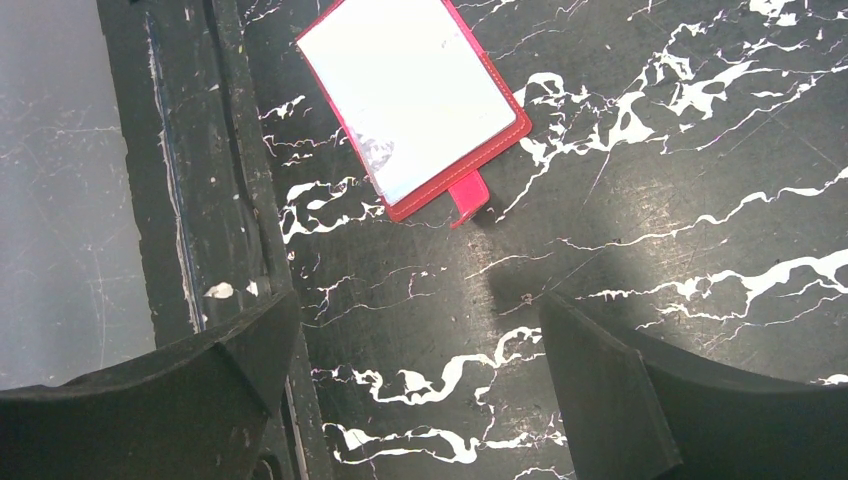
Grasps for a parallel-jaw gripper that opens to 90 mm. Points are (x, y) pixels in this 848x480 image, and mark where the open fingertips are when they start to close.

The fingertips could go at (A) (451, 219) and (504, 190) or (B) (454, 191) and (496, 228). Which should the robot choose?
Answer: B

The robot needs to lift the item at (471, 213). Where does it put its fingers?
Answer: [[457, 191], [490, 228]]

